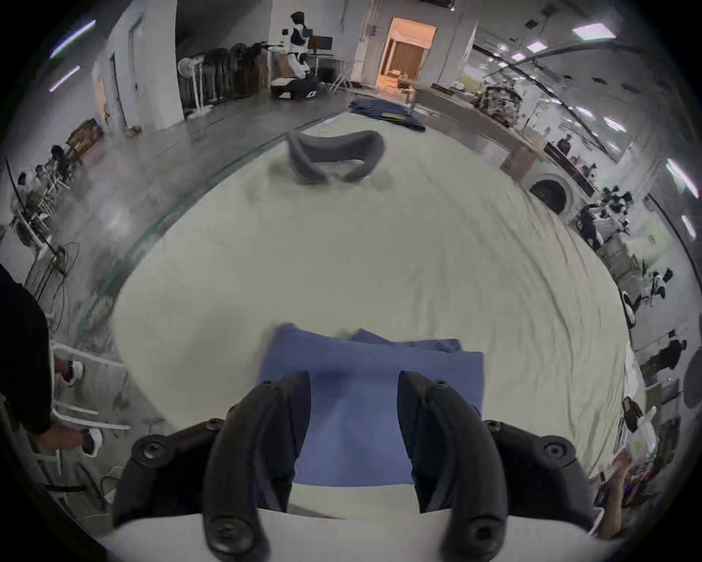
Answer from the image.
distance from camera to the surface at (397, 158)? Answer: 44.9 centimetres
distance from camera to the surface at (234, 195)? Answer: 29.6 centimetres
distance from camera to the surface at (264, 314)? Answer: 22.2 centimetres
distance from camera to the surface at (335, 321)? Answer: 23.6 centimetres
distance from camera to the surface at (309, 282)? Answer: 25.2 centimetres
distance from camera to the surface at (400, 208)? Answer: 35.0 centimetres
